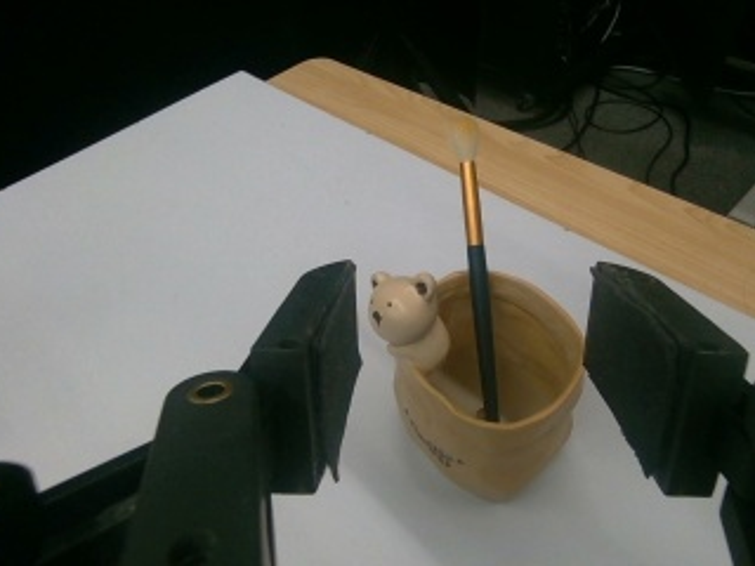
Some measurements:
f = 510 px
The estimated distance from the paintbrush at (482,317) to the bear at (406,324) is 0.040 m.
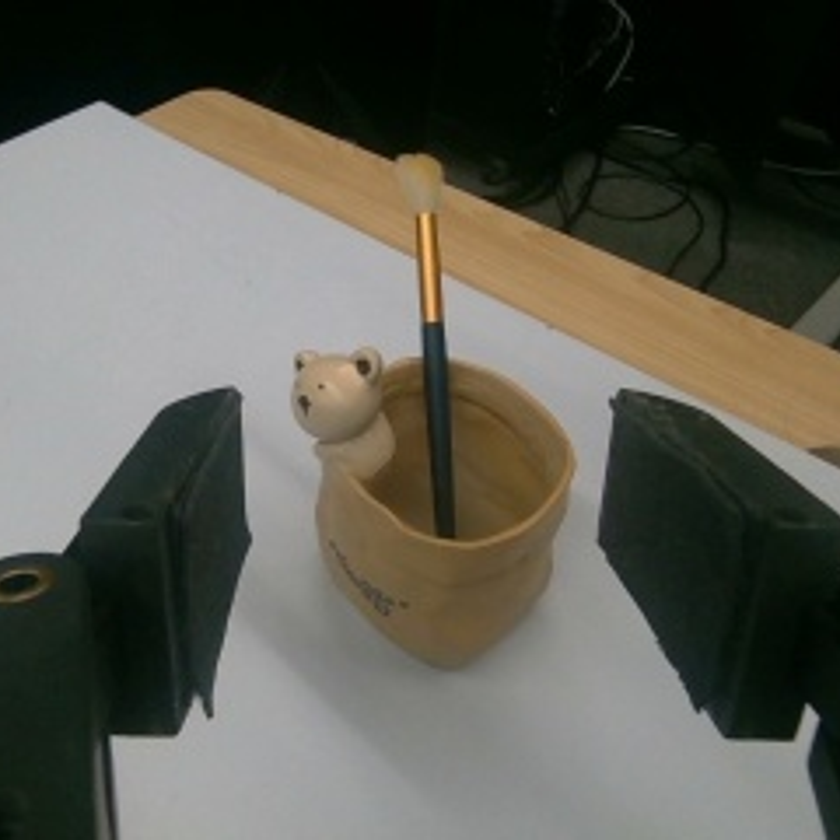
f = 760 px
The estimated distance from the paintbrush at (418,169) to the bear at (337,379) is 0.079 m.
